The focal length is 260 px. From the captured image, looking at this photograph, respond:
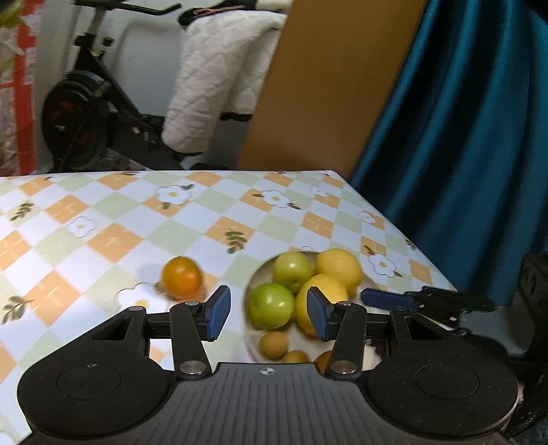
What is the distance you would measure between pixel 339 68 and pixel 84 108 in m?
1.02

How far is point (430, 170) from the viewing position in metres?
0.53

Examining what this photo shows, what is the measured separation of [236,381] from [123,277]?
245 millimetres

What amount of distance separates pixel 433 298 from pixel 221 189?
36.3cm

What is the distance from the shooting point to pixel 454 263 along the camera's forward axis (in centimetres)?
51.5

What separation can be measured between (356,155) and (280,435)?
0.72 meters

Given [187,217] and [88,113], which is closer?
[187,217]

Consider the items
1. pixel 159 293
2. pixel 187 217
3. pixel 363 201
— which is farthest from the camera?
pixel 363 201

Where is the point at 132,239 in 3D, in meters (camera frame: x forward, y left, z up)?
(0.292, 0.172, -0.009)

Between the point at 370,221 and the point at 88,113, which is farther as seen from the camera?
the point at 88,113

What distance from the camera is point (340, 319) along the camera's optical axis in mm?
104

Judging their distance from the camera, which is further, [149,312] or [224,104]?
[224,104]

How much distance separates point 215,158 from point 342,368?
4.192ft

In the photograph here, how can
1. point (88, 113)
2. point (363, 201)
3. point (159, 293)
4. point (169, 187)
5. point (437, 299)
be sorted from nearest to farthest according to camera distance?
point (437, 299) < point (159, 293) < point (169, 187) < point (363, 201) < point (88, 113)

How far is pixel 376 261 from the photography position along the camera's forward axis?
1.339 feet

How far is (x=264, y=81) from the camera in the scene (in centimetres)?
55.4

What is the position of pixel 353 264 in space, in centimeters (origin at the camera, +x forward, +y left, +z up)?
(29.3, -10.1, -3.8)

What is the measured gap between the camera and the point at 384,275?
387 millimetres

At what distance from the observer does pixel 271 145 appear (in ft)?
2.17

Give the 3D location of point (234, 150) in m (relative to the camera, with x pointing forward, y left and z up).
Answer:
(1.188, 0.164, 0.392)

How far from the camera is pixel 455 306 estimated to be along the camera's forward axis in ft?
0.59

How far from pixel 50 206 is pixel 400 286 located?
22.09 inches

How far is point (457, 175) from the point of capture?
19.20 inches
